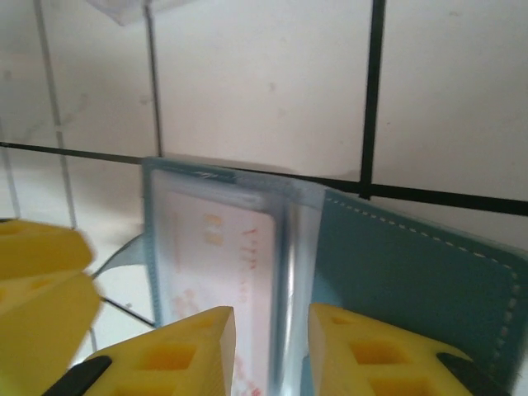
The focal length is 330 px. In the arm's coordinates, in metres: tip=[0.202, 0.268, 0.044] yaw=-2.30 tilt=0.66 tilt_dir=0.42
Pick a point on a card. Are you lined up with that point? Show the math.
Card: pixel (214, 256)
Where the gripper would land if it went straight down: (312, 287)
Error right in the image ≈ -0.043 m
Error up in the image ≈ 0.003 m
Image right, in the arm's axes = (cos(yaw), sin(yaw)) = (cos(-2.30), sin(-2.30)) = (-0.666, -0.746)
Image up, in the arm's axes = (-sin(yaw), cos(yaw)) = (0.746, -0.666)
Move = error right · image right + error up · image up = -0.043 · (-0.666, -0.746) + 0.003 · (0.746, -0.666) = (0.031, 0.030) m
Goal = tip + move = (0.202, 0.268) + (0.031, 0.030) = (0.233, 0.298) m
Length of the move = √(0.031² + 0.030²) = 0.043 m
Lined up (within 0.02 m)? 0.043 ≥ 0.02, so no
